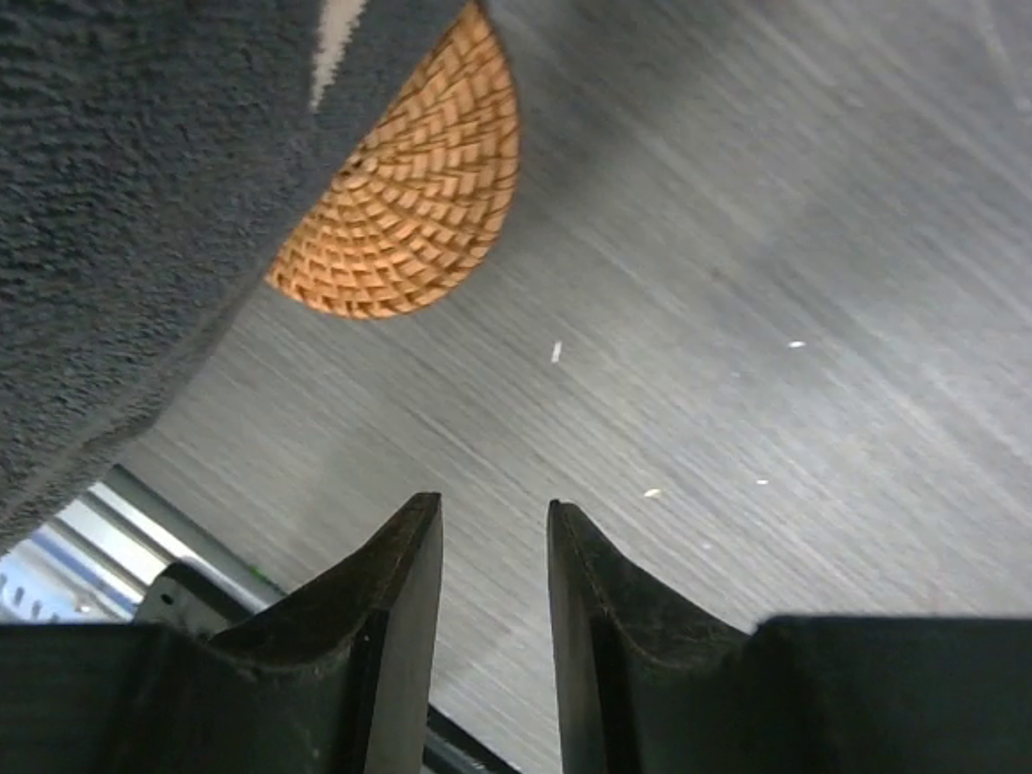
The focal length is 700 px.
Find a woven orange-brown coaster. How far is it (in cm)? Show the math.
Location: (408, 217)
Opposite edges: (334, 314), (511, 82)
Apparent span = sqrt((511 - 334)^2 + (314 - 82)^2) = 292 px
Actual span ≈ 8.9 cm
Distance from the camera = focal length * actual span / apparent span = 700 * 8.9 / 292 = 21.3 cm
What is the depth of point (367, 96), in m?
0.131
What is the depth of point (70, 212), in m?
0.083
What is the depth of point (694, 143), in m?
0.178
